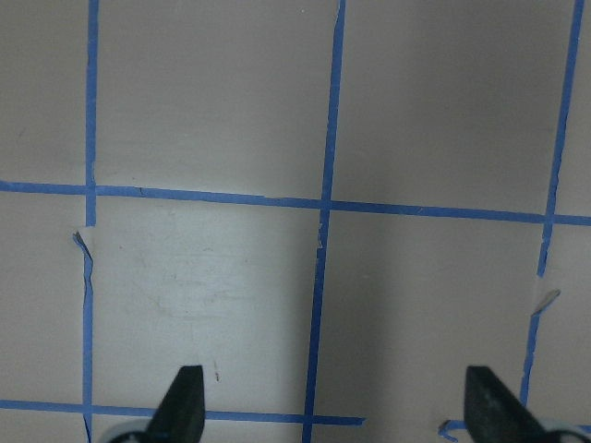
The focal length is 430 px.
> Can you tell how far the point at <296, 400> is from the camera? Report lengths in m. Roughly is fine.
~0.47 m
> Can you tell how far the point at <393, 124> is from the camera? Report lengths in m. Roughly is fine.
~0.44 m
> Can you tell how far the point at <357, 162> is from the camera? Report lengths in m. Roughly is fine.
~0.44 m
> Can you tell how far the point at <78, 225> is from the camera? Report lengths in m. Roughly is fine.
~0.44 m
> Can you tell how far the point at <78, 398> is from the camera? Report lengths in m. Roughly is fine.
~0.46 m
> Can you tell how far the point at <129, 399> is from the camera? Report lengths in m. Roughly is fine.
~0.47 m
